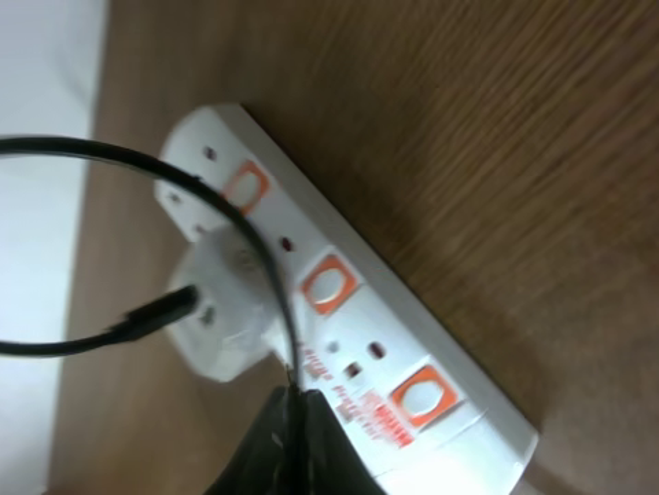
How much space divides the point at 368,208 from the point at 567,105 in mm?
77

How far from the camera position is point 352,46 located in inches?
6.41

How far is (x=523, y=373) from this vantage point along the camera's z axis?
0.532 ft

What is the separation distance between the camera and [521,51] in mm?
131

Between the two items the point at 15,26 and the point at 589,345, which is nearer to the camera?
the point at 589,345

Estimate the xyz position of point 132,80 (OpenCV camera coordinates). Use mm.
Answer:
(-117, -99, 257)

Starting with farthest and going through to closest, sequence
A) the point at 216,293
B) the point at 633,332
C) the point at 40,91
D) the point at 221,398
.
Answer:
the point at 221,398, the point at 40,91, the point at 216,293, the point at 633,332

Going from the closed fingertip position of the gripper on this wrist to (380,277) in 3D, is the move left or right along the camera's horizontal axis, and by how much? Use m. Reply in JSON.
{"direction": "right", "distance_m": 0.026}

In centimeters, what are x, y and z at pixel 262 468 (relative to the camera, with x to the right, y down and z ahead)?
(-0.9, 3.0, 6.0)

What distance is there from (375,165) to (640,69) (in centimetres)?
8.4

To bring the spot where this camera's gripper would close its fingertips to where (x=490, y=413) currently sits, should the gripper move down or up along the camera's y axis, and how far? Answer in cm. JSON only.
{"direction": "down", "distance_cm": 2.3}

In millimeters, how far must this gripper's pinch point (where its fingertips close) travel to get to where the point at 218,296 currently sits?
77

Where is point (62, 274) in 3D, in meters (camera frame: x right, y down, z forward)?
(-0.262, 0.026, 0.420)

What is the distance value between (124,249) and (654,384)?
32.4 cm

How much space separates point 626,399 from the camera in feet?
0.47

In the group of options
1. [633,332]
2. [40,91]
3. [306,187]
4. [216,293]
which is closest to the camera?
[633,332]

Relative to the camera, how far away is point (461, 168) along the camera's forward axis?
0.501 ft

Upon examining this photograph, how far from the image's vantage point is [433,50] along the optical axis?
14.6 centimetres

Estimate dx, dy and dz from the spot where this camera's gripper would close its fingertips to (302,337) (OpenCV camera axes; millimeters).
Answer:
(-5, 3, 94)

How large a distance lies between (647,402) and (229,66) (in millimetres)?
203

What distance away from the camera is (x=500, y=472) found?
156 millimetres

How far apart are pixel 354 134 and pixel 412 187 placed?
3.1cm

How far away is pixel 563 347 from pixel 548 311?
13 mm

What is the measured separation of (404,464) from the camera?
6.93 inches

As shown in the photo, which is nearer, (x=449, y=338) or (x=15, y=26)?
(x=449, y=338)

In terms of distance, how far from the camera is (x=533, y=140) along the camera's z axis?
137 millimetres

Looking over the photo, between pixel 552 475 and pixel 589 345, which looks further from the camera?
pixel 552 475
